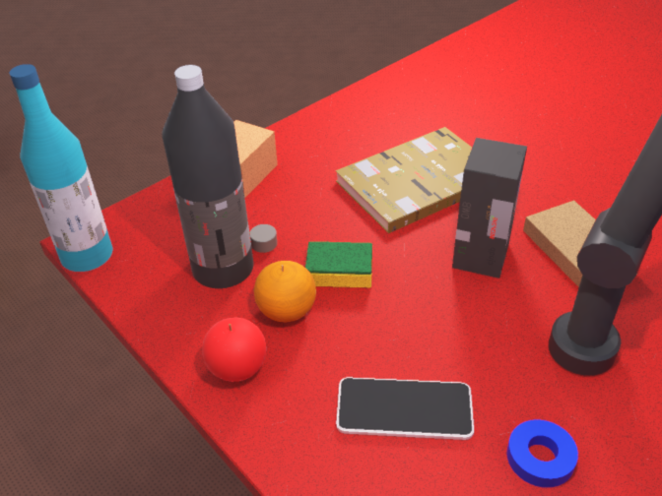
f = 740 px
What's the distance to the surface at (632, 61) from the camera position in cm?
Answer: Approximately 142 cm
Tell me if the cylinder seen at (263, 238) is beyond 80 cm from the camera. Write 1 for yes and 0 for no.
Answer: 1
In this picture, how far from the camera is the bottle seen at (208, 183) in cm?
Answer: Approximately 89 cm
Measure the straight-line distance from the box seen at (488, 206) to the cylinder seen at (263, 238). Use cm.
Answer: Approximately 32 cm
Give me the direct distance from the surface at (632, 61) to the bottle seen at (208, 183). Use cm.
Answer: Approximately 94 cm
I'd like the distance from the camera to the box seen at (488, 206). Use cm.
Answer: Approximately 94 cm
what depth is the surface at (279, 267) at
Use cm.
Answer: Approximately 94 cm
Is the surface at (80, 249) less than 50 cm away from where the picture was taken? Write 1 for yes and 0 for no.
Answer: 0
